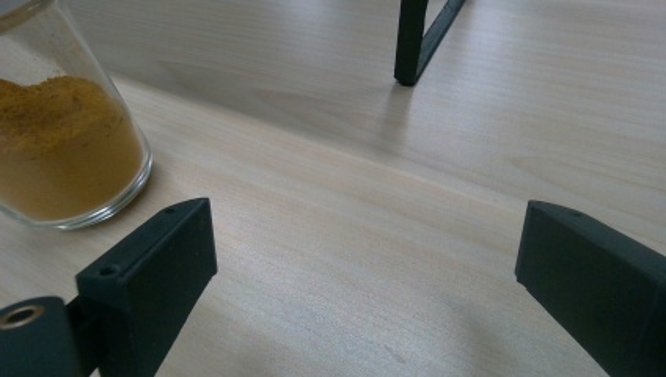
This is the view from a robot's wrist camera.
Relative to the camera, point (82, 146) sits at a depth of 125 mm.
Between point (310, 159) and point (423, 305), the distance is 88 mm.
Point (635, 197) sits 146 mm from the camera.
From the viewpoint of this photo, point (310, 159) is 173 mm away.
